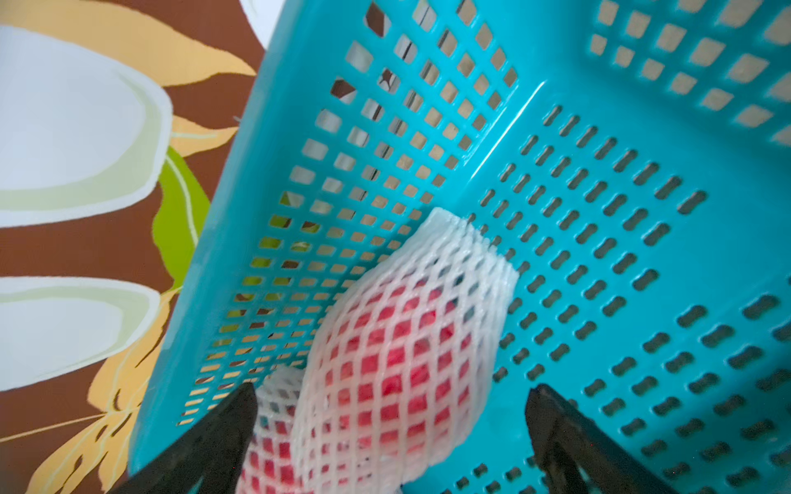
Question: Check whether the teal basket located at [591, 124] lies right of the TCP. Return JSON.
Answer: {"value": true}

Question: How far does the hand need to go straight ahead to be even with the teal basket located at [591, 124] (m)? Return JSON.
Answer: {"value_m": 0.070}

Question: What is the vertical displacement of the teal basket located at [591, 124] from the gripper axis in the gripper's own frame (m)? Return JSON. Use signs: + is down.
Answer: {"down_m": -0.077}

